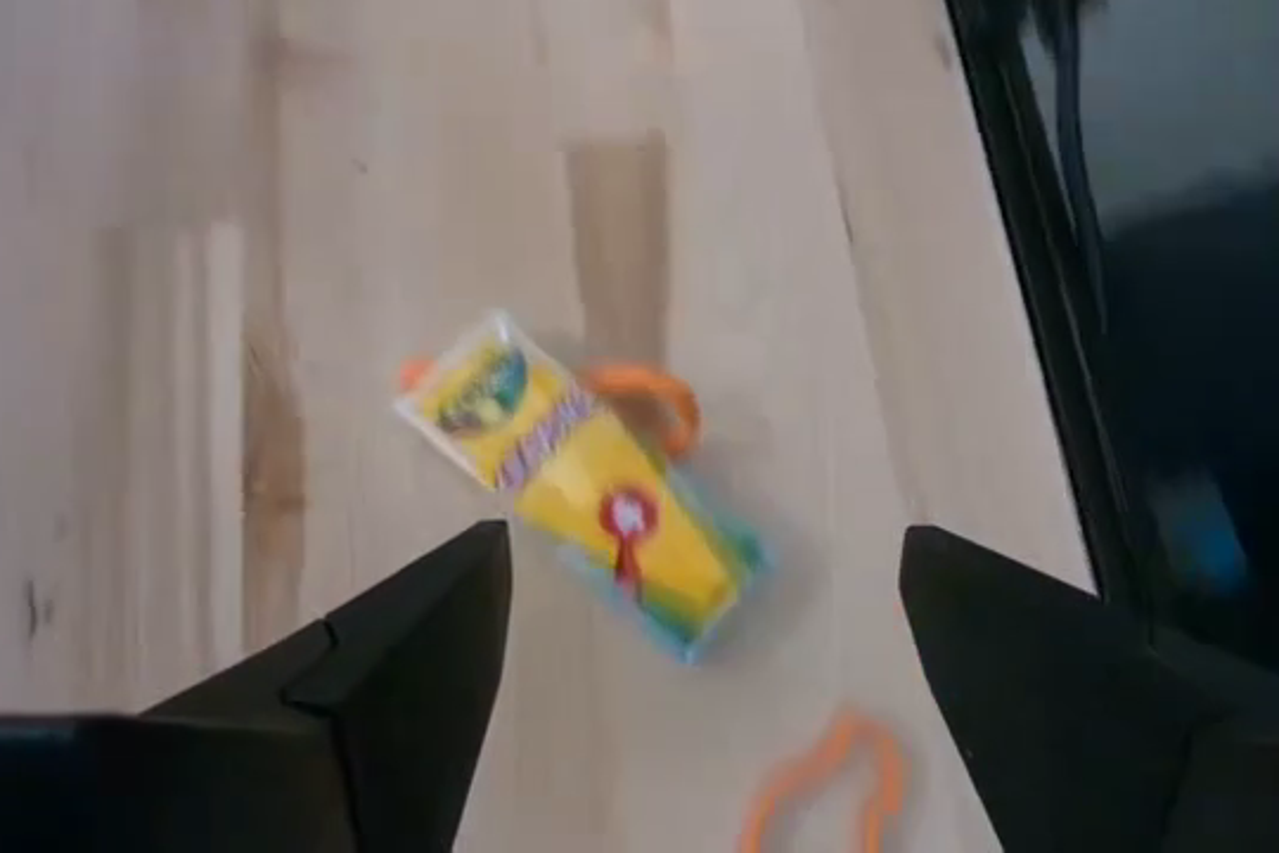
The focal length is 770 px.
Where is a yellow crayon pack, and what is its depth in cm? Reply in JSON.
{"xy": [579, 484], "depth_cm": 19.2}
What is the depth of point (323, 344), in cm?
21.1
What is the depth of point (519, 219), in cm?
22.5
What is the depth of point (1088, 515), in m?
0.22
